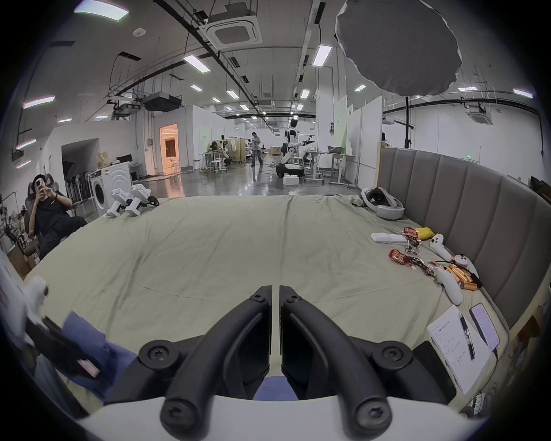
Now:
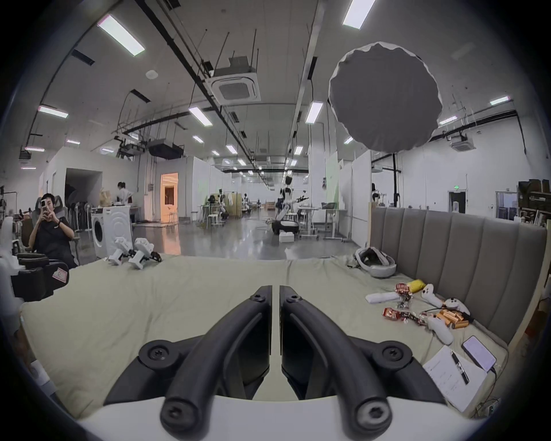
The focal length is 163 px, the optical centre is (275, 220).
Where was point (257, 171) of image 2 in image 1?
[261, 116]
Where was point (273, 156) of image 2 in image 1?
[278, 100]
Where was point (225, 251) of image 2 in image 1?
[228, 195]
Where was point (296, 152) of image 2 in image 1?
[303, 96]
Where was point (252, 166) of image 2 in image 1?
[256, 111]
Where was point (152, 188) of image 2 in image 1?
[151, 143]
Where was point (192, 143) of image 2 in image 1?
[190, 92]
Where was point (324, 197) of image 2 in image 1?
[331, 142]
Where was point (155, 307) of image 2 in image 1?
[147, 247]
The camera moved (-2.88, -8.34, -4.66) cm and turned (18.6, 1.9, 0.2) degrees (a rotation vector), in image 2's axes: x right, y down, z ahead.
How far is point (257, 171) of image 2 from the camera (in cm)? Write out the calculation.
In image 1: (261, 116)
Lens distortion: too large to triangulate
Depth ≈ 726.1 cm
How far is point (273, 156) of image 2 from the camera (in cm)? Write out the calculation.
In image 1: (278, 100)
Lens distortion: too large to triangulate
Depth ≈ 765.1 cm
